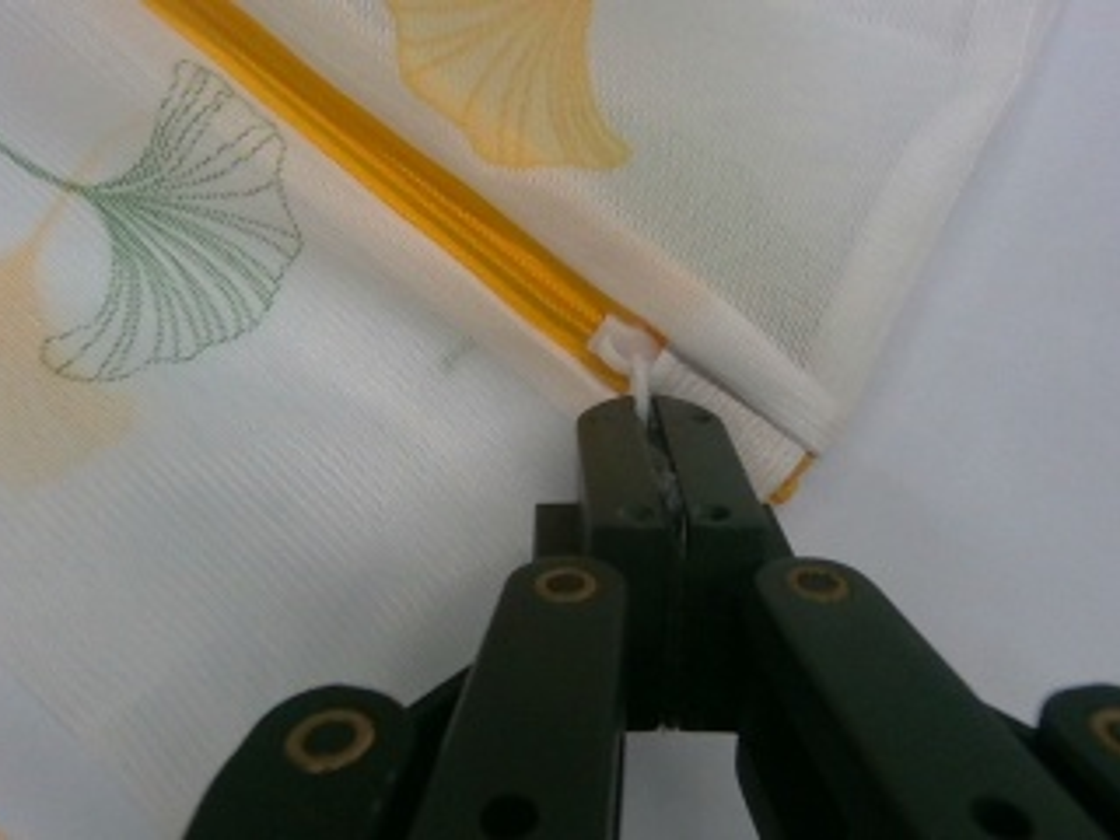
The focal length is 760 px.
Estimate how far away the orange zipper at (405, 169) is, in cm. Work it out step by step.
Real size ≈ 1.0 cm
Edge pixels: (382, 199), (419, 152)
Size in pixels = √((419 - 382)² + (199 - 152)²) = 60 px
Distance = focal length · real size / size in pixels = 760 · 1.0 / 60 = 12.7 cm
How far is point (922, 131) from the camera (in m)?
0.134
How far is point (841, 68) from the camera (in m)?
0.136
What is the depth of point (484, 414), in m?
0.120
